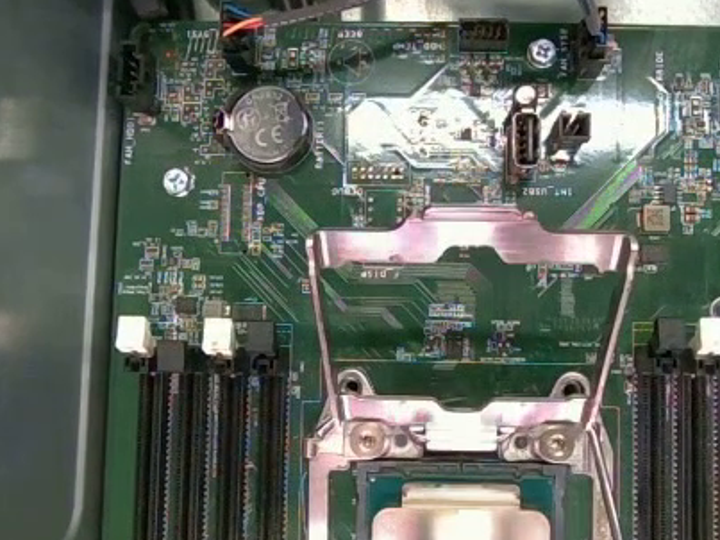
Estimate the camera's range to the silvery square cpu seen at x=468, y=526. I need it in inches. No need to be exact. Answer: 7 inches
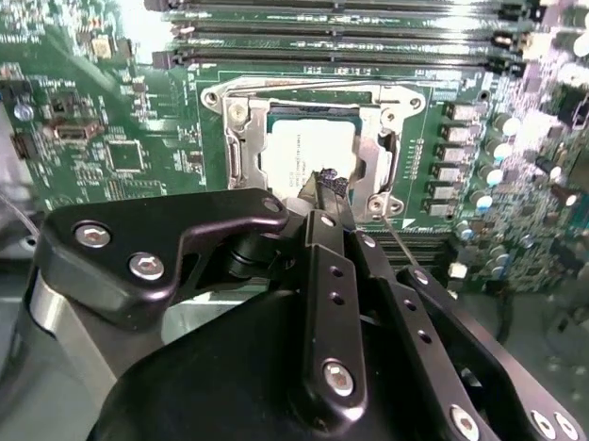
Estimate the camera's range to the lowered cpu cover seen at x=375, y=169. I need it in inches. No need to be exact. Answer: 7 inches
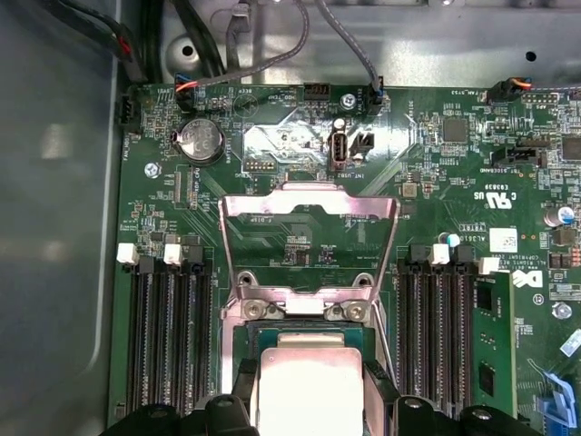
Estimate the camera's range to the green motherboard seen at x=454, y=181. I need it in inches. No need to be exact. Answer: 7 inches
